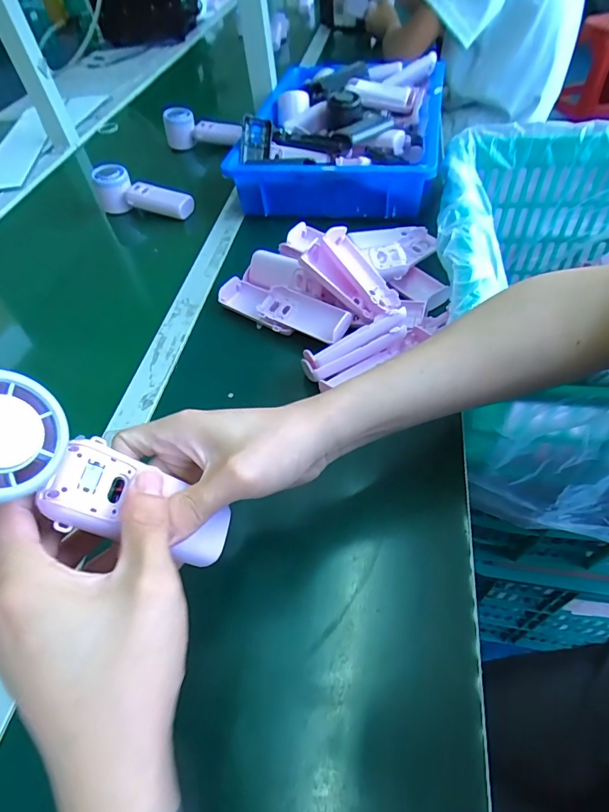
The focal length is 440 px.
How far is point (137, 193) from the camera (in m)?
0.67
